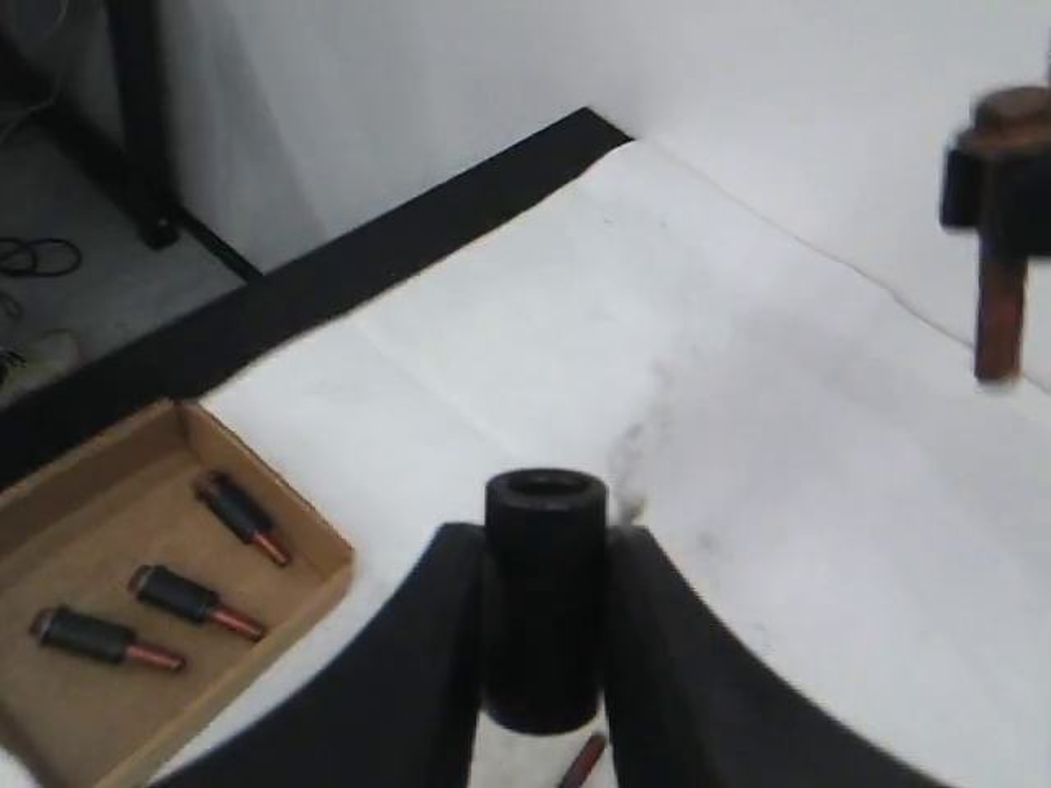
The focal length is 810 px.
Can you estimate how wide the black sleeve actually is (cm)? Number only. 1.6
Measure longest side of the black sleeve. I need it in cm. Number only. 3.5
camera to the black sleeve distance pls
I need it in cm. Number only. 10.6
